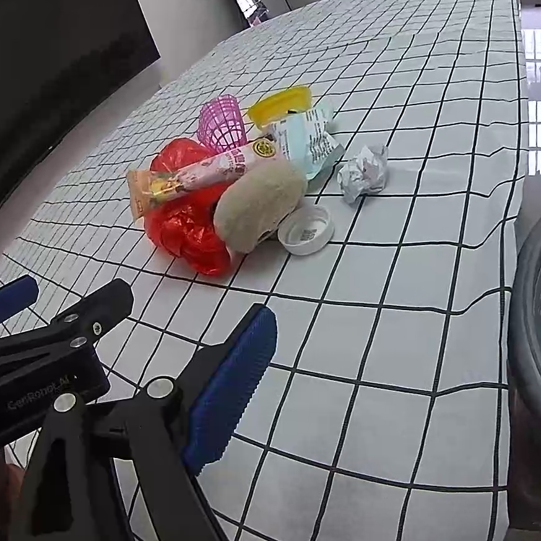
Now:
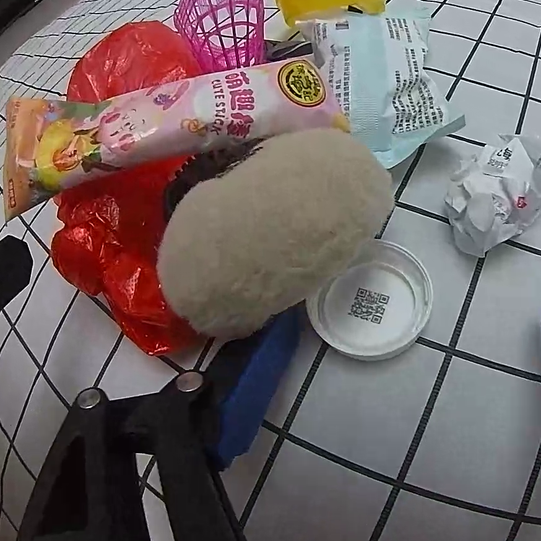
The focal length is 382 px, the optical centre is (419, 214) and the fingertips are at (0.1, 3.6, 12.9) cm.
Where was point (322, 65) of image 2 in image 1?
[274, 141]
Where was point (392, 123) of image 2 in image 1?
[311, 158]
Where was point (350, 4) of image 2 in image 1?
[289, 109]
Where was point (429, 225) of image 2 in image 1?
[336, 199]
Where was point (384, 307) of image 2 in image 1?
[314, 233]
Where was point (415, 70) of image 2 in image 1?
[320, 132]
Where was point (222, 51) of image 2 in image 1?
[226, 144]
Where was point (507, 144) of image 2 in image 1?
[362, 149]
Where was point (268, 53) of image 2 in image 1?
[247, 140]
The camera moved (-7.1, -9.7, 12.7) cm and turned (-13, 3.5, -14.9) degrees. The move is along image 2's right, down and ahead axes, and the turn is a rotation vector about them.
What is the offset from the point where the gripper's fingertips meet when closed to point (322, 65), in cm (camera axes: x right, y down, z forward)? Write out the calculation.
In image 1: (274, 141)
Lens distortion: significant, but it mostly cancels in the depth
Without the rotation = (274, 141) rotated by (13, -3.5, 14.9) degrees = (271, 0)
Shift in y = 0 - 65 = -65 px
Pixels from centre = 0 - 214 = -214 px
Depth = (focal length × move down - pixels from centre × move ahead) / shift = (382 × (-9.7) - (-214) × 12.7) / (-65) = (-3705.4 - (-2717.8)) / (-65) = -987.6 / (-65) = 15.2 cm
Right of the camera ≈ -4.2 cm
Down from the camera ≈ -6.4 cm
From the fingertips = (right, down, depth) - fingertips = (-4.2, -6.4, 15.2) - (0.1, 3.6, 12.9) = (-4.3, -10.0, 2.3) cm
Between the fingers? no
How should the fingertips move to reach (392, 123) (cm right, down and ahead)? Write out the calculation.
In image 1: (311, 158)
Lens distortion: small
Without the rotation = (311, 158) rotated by (13, -3.5, 14.9) degrees = (308, 31)
Shift in y = 31 - 123 = -92 px
Pixels from centre = 31 - 214 = -183 px
Depth = (focal length × move down - pixels from centre × move ahead) / shift = (382 × (-9.7) - (-183) × 12.7) / (-92) = (-3705.4 - (-2324.1)) / (-92) = -1381.3 / (-92) = 15.0 cm
Right of the camera = (x - centre x) × depth / focal length = (392 - 419) × 15.0 / 382 = -1.1 cm
Down from the camera = (y - centre y) × depth / focal length = (123 - 214) × 15.0 / 382 = -3.6 cm
From the fingertips = (right, down, depth) - fingertips = (-1.1, -3.6, 15.0) - (0.1, 3.6, 12.9) = (-1.2, -7.2, 2.1) cm
Between the fingers? no
